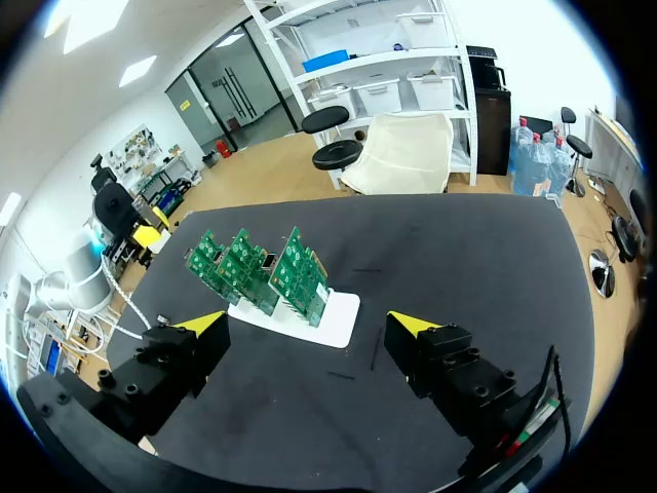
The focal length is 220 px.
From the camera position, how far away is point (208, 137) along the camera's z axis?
13.174ft

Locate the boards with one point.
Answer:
(262, 269)

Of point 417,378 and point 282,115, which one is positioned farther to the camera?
point 282,115

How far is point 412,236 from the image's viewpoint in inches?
12.93

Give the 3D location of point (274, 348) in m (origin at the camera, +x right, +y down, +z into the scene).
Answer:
(-0.059, 0.160, 0.286)

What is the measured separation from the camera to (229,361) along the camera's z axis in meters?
0.293

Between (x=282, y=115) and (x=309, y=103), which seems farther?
(x=282, y=115)

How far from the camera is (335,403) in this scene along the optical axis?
205 millimetres

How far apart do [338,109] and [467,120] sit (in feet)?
2.770

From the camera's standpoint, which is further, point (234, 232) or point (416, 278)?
point (234, 232)

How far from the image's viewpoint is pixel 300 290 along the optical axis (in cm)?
22.0

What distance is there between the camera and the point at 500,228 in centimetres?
26.1

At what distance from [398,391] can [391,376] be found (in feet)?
0.073

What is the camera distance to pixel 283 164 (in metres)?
2.632

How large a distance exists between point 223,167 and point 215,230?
12.131 feet

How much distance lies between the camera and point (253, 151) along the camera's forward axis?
3.630 metres

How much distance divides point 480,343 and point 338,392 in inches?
7.24

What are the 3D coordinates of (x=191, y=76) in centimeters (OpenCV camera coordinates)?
(-241.3, -319.5, 280.9)
